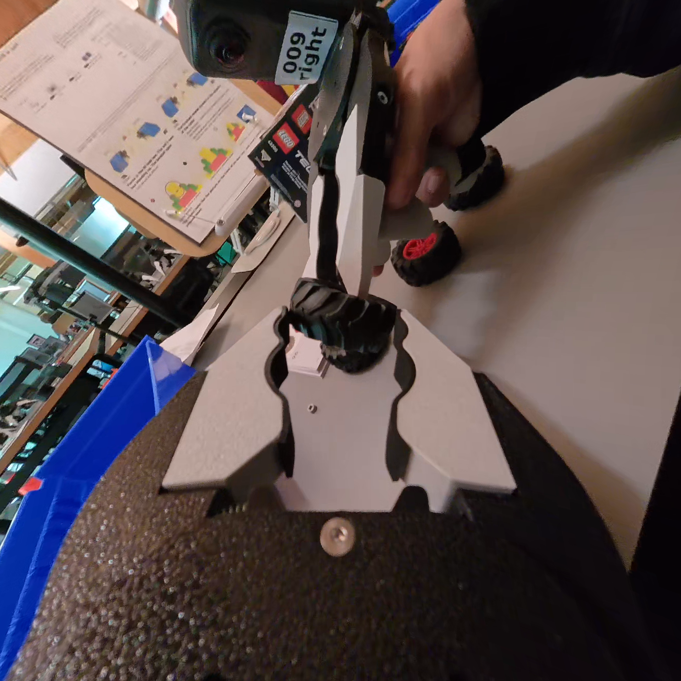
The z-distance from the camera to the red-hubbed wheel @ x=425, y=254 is 0.231 meters.
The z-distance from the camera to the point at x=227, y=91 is 0.525 meters.
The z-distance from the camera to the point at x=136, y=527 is 0.054 meters.
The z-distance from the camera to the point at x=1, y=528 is 1.548 meters.
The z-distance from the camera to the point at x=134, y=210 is 0.479 meters.
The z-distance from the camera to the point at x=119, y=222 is 4.113 meters.
